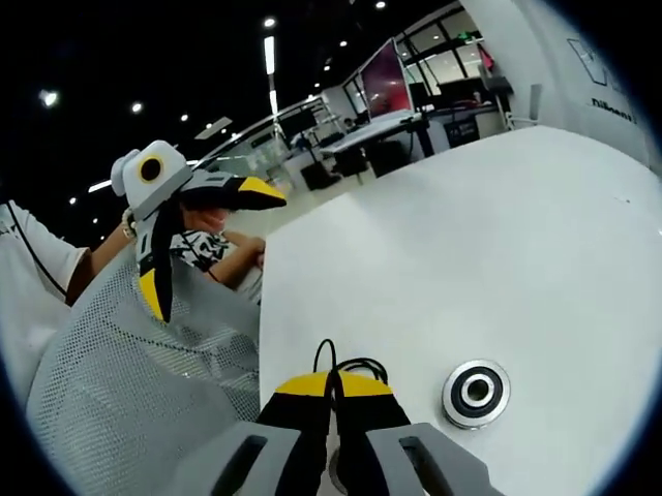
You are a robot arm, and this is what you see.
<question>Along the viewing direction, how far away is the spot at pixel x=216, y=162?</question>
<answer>Somewhere near 3.476 m.</answer>
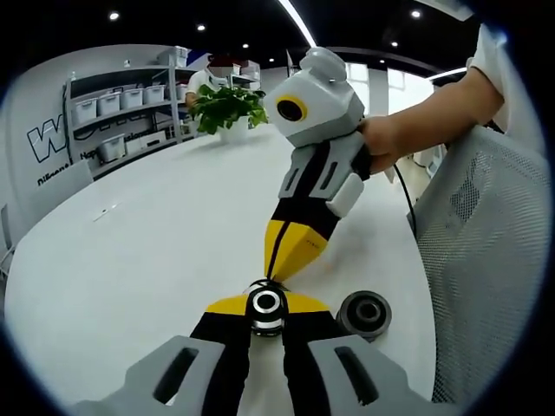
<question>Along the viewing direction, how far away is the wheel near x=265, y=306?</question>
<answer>Somewhere near 0.118 m.</answer>
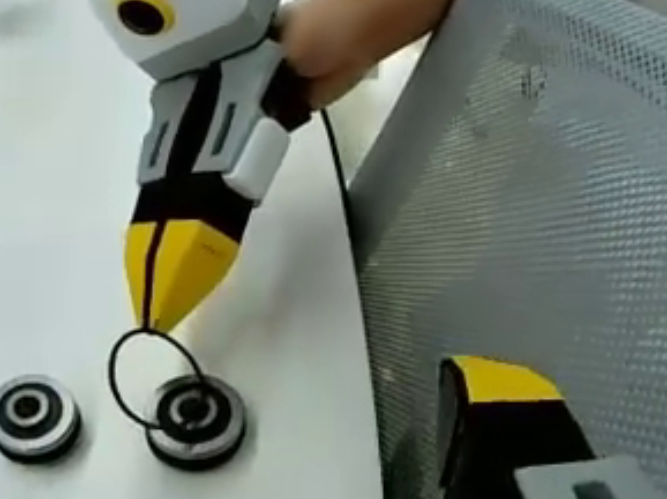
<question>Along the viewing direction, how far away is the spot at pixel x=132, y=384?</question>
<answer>Somewhere near 0.219 m.</answer>
